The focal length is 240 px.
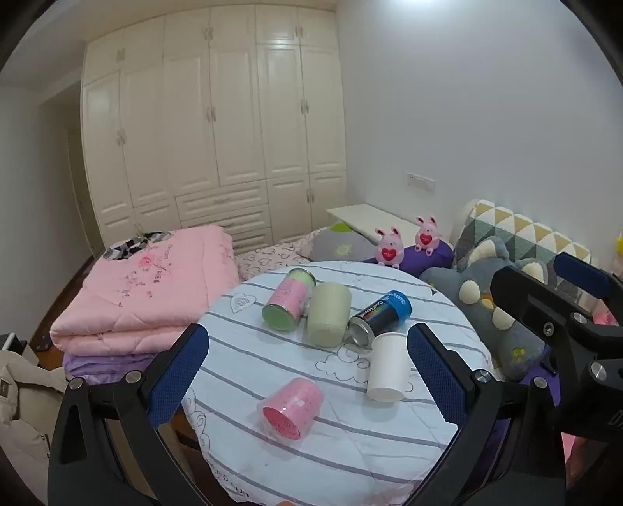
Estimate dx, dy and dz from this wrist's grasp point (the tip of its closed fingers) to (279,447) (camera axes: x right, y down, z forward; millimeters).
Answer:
(-34, 209, 102)

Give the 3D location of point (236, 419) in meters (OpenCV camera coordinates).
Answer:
(-0.099, 0.230, 0.270)

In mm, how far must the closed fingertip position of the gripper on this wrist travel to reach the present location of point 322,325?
258

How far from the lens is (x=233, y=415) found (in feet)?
0.906

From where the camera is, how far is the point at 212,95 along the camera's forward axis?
149.9cm

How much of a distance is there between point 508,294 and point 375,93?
6.403ft

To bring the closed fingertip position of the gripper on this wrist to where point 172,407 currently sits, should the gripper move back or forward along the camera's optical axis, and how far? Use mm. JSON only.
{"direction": "back", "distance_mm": 63}

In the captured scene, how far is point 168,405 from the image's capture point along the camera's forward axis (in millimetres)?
65

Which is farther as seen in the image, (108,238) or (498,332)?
(108,238)

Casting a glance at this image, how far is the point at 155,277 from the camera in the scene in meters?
0.933

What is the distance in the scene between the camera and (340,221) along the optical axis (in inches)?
68.39

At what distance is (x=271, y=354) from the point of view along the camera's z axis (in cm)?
38.8

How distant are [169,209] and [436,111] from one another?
6.825 feet

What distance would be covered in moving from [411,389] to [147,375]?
352mm

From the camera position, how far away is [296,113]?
1818 millimetres

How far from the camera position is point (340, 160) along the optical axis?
2.146m

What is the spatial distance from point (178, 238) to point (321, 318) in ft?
4.033

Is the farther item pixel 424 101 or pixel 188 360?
pixel 424 101

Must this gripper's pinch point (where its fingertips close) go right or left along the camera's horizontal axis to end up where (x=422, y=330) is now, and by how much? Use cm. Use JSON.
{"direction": "right", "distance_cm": 5.3}

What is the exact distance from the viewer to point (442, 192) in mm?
1245

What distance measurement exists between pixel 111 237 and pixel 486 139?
2.757 meters

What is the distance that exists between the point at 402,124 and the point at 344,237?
2.975ft

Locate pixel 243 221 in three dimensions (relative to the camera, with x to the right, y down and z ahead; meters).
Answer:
(-0.555, -0.299, 2.040)

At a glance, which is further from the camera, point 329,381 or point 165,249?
point 165,249

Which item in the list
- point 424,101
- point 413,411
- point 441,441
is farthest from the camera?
point 424,101

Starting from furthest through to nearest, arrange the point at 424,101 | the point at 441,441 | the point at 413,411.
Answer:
the point at 424,101
the point at 413,411
the point at 441,441

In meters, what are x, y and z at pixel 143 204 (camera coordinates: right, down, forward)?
(-1.357, -0.424, 1.632)
